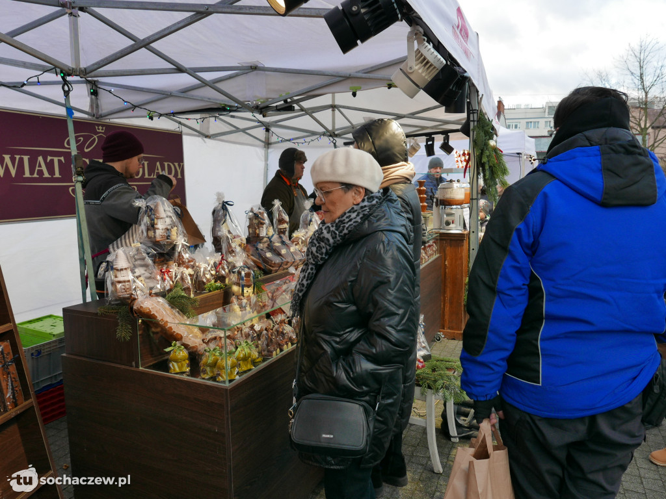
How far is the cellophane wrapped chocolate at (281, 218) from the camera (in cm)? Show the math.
Edges: (278, 199), (280, 235)
Real size: about 28.0 cm
Apparent size = sqrt((280 - 278)^2 + (235 - 199)^2) = 36 px
Focal length: about 440 px
Distance = focal length * real size / apparent size = 440 * 28.0 / 36 = 342.2 cm
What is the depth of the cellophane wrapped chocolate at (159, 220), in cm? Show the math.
Edges: (160, 195), (160, 249)
Real size: about 30.0 cm
Apparent size = 249 - 195 = 54 px
Distance = focal length * real size / apparent size = 440 * 30.0 / 54 = 244.4 cm
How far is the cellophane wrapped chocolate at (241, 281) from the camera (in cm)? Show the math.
Edges: (243, 265), (243, 297)
Real size: about 18.4 cm
Apparent size = 297 - 265 = 32 px
Distance = focal length * real size / apparent size = 440 * 18.4 / 32 = 253.0 cm
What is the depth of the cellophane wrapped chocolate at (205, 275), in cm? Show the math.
Edges: (201, 261), (201, 292)
Real size: about 17.1 cm
Apparent size = 292 - 261 = 31 px
Distance = focal length * real size / apparent size = 440 * 17.1 / 31 = 242.7 cm
